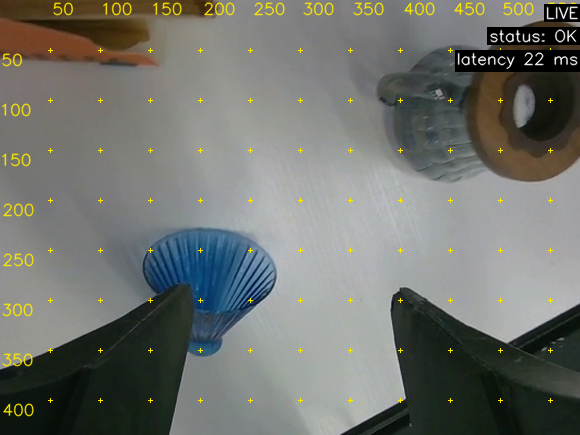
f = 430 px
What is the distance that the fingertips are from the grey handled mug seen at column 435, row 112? 21.5 centimeters.
